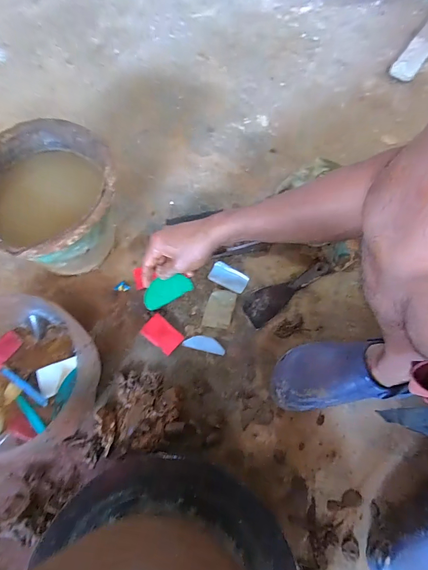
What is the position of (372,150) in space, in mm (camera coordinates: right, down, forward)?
(354, -283, 778)

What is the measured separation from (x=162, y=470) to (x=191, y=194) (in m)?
0.55

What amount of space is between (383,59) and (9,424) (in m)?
1.19

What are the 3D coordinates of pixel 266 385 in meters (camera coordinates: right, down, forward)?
(0.093, 0.187, 0.531)

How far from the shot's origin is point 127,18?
0.99 metres

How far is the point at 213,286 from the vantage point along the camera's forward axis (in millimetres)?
613

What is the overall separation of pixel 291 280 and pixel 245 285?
90 mm

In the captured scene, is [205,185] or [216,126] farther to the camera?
[216,126]

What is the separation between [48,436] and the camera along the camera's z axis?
1.224ft

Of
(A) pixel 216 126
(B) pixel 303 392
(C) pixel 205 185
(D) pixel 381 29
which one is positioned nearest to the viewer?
(B) pixel 303 392

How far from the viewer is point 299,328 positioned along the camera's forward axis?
582mm

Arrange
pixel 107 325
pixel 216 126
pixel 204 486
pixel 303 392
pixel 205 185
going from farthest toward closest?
pixel 216 126 > pixel 205 185 > pixel 107 325 > pixel 303 392 > pixel 204 486

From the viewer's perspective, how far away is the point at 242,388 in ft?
1.72

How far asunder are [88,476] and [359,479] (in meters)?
0.44

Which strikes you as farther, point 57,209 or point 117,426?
point 57,209

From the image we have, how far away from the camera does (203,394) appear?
51.3 centimetres

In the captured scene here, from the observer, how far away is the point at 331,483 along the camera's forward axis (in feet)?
1.50

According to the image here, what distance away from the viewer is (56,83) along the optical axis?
2.915 feet

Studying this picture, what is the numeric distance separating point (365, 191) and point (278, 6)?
910 mm

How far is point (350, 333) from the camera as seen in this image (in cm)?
58.2

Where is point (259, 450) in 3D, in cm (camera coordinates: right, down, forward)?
(7.5, 28.1, 47.5)

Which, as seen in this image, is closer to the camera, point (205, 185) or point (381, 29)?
point (205, 185)

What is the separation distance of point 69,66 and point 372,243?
1010 millimetres
